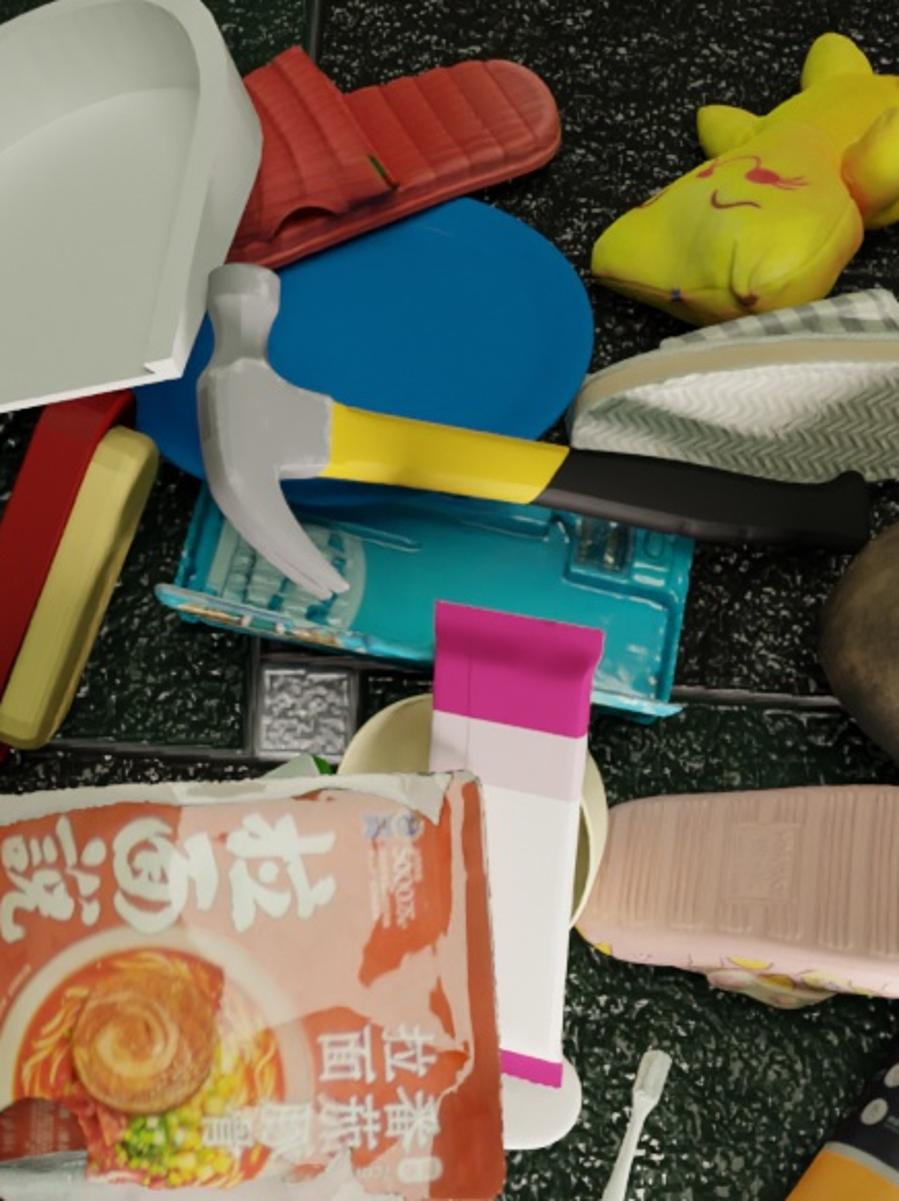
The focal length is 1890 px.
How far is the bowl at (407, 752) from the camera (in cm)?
80.4
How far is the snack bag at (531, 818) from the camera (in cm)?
75.3
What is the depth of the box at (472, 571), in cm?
83.5
